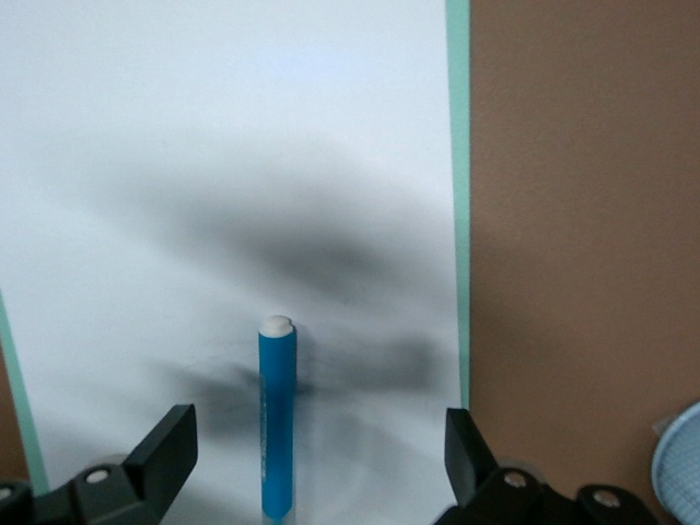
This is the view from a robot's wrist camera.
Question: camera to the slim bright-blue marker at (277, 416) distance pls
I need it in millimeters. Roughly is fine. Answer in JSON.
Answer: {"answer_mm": 196}

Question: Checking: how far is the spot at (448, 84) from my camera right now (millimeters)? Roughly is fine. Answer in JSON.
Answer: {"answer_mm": 181}

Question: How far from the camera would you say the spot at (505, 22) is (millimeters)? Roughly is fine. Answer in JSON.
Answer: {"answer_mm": 178}

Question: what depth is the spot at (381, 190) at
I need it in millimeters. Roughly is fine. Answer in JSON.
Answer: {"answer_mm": 189}

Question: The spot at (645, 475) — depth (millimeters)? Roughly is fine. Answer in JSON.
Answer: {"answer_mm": 221}

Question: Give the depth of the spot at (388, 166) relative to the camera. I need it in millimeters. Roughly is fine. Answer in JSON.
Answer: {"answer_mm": 187}

